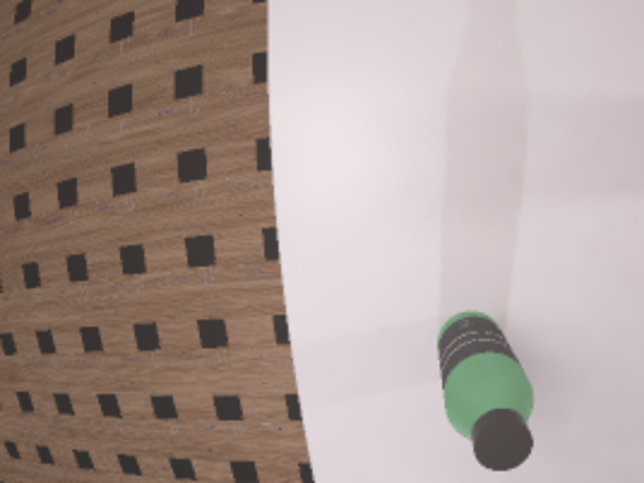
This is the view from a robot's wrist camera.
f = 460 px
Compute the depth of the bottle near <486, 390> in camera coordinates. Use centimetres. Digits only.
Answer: 21.8
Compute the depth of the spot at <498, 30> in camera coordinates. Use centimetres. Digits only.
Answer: 31.0
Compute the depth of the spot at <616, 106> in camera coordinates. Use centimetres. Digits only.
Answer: 29.6
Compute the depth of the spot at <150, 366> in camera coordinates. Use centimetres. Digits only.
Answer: 148.0
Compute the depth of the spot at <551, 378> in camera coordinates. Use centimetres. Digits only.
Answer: 33.0
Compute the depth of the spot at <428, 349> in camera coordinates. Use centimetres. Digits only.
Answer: 34.9
